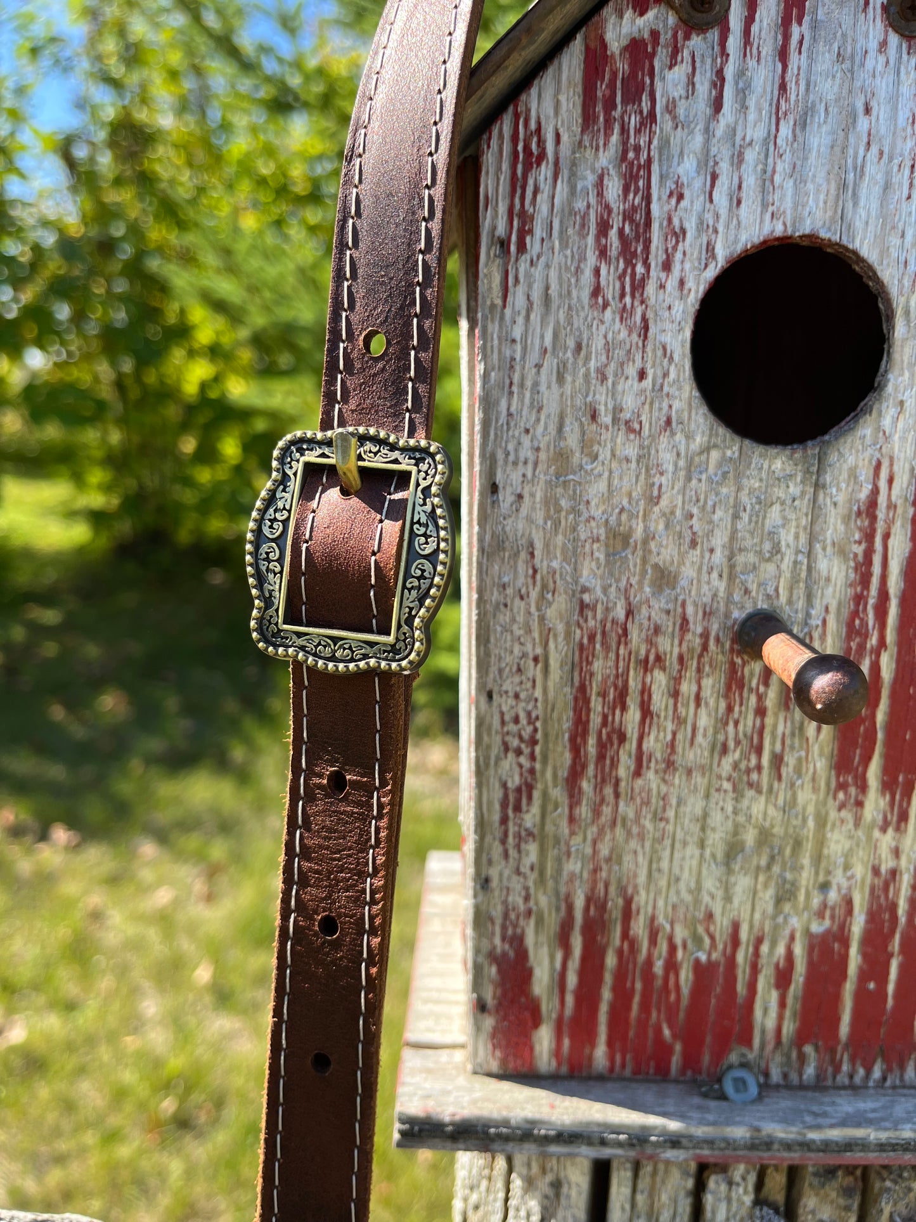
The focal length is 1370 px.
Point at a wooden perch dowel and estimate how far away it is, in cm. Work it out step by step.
Position in the image: (805, 669)
Edge pixels: (741, 619), (860, 711)
Size in the image = sqrt((860 - 741)^2 + (711 - 619)^2) = 150 px
True size ≈ 2.9 cm
Depth = focal length * true size / size in the image = 1370 * 2.9 / 150 = 26.5 cm
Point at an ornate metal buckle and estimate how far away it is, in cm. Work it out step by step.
Position in the image: (412, 569)
Edge pixels: (329, 669), (380, 430)
Size in the image = sqrt((380 - 329)^2 + (669 - 430)^2) = 244 px
True size ≈ 4.8 cm
Depth = focal length * true size / size in the image = 1370 * 4.8 / 244 = 27.0 cm
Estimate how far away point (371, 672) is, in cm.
27.3
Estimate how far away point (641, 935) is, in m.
0.339
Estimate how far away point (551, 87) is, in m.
0.291
